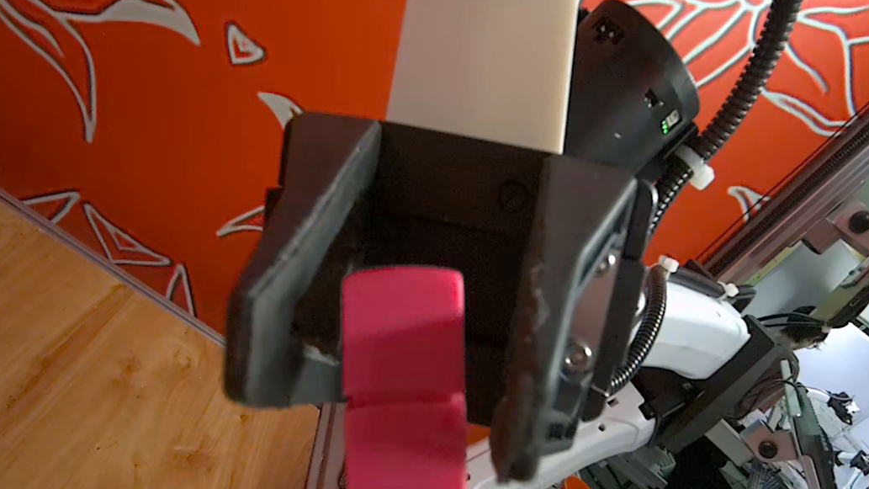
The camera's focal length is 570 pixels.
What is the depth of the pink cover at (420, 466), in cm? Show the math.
Actual size ≈ 1.7 cm
Edges: (348, 468), (464, 465)
Apparent size = √((464 − 348)² + (468 − 465)²) = 116 px
Depth = focal length × actual size ÷ apparent size = 570 × 1.7 ÷ 116 = 8.4 cm
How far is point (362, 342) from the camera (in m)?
0.08
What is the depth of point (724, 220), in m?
0.69
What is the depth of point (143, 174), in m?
0.64
